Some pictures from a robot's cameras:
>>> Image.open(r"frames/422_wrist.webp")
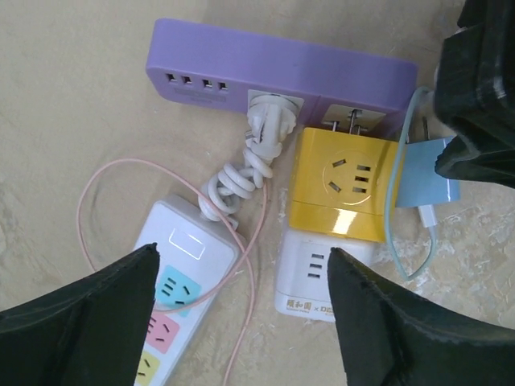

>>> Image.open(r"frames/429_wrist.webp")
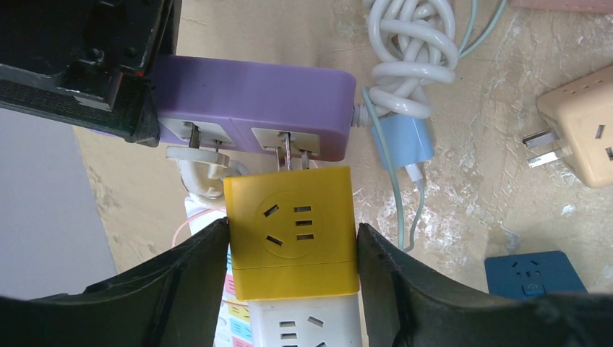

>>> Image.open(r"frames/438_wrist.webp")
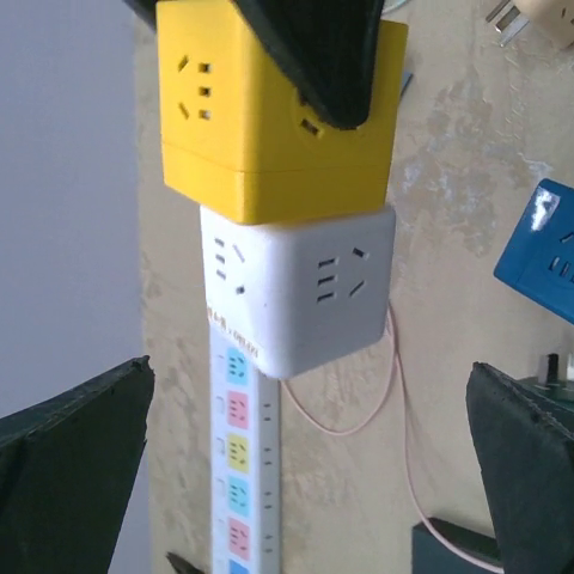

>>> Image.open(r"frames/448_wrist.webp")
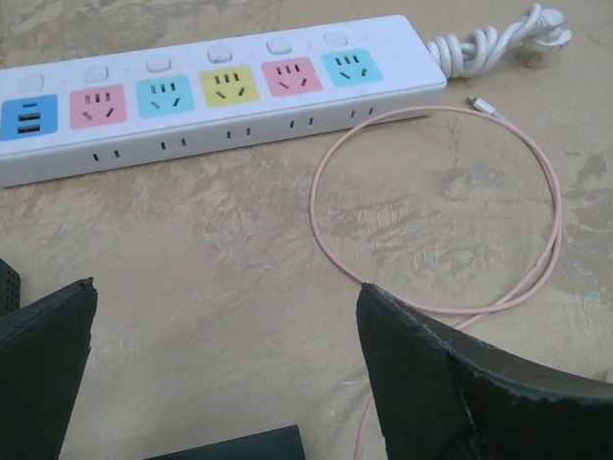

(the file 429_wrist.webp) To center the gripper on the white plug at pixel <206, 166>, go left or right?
left
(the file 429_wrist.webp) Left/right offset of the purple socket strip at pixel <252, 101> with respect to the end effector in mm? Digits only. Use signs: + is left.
+19
